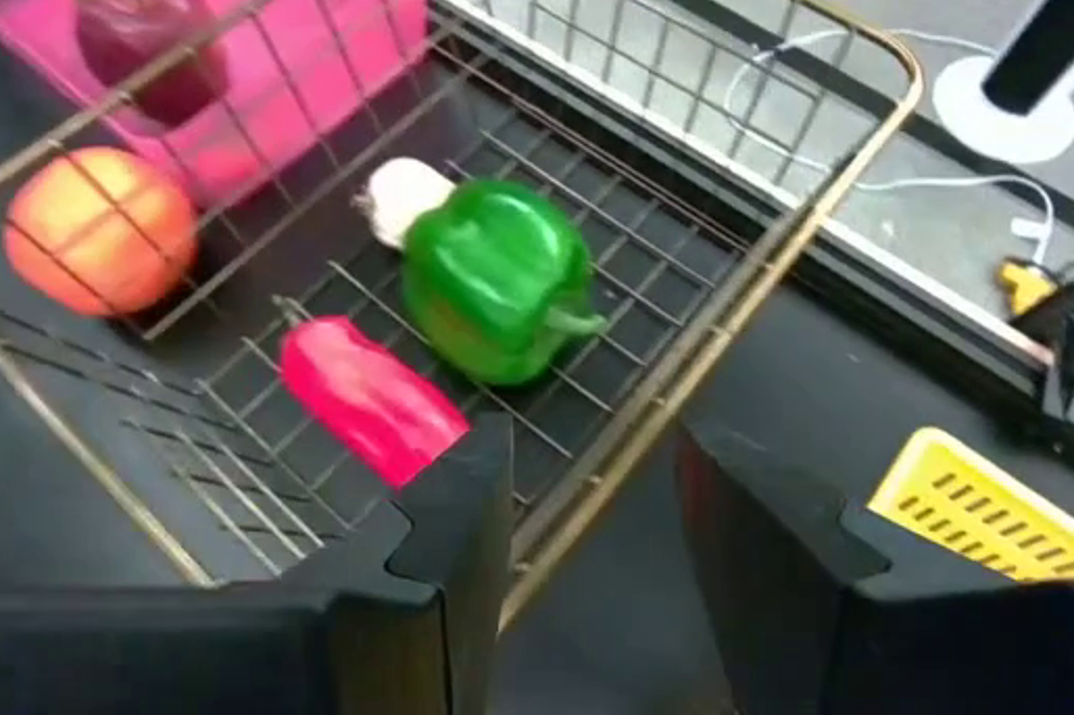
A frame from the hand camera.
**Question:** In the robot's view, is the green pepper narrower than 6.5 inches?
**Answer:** Yes

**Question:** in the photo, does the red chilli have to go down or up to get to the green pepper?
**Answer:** Up

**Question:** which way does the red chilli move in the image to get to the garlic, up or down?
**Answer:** Up

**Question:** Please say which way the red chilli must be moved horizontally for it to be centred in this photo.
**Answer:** Right

